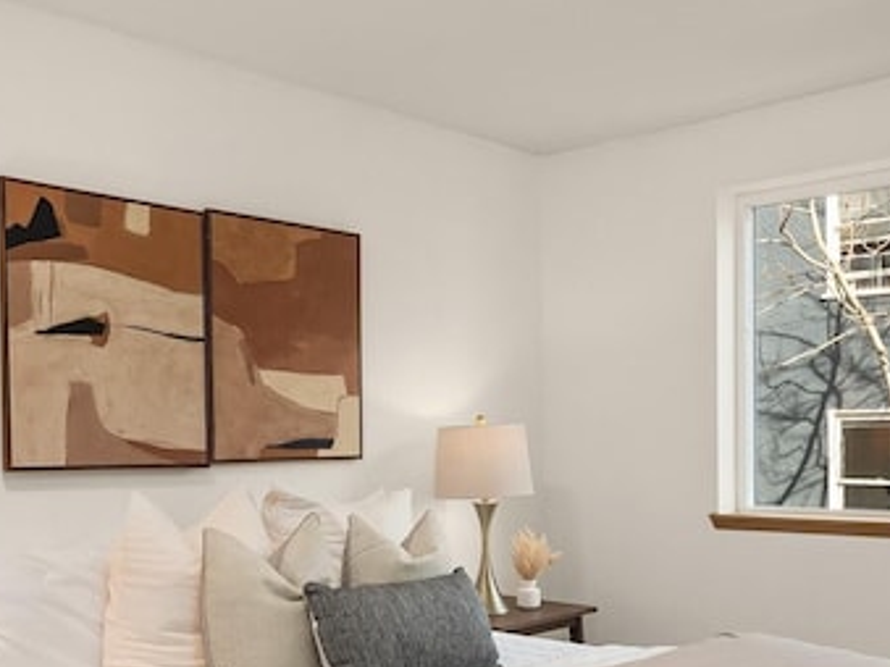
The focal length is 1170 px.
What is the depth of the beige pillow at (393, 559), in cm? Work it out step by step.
Opposite edges: (343, 563), (455, 568)
True size ≈ 31.5 cm
Apparent size = sqrt((455 - 343)^2 + (568 - 563)^2) = 112 px
Depth = focal length * true size / apparent size = 1170 * 31.5 / 112 = 329.1 cm
